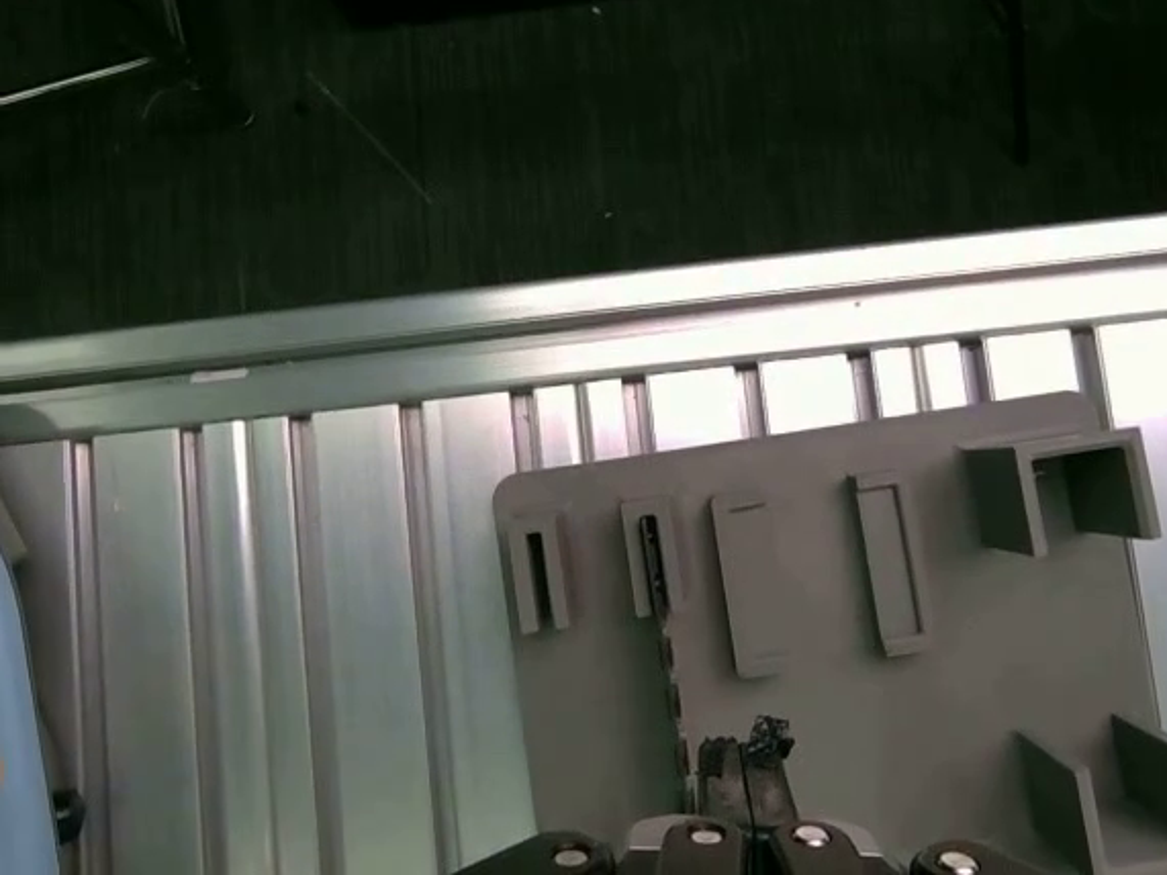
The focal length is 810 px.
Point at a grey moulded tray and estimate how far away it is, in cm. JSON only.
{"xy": [906, 587], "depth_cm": 26.0}
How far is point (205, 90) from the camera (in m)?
1.122
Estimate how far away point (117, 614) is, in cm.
27.4
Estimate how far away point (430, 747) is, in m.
0.273
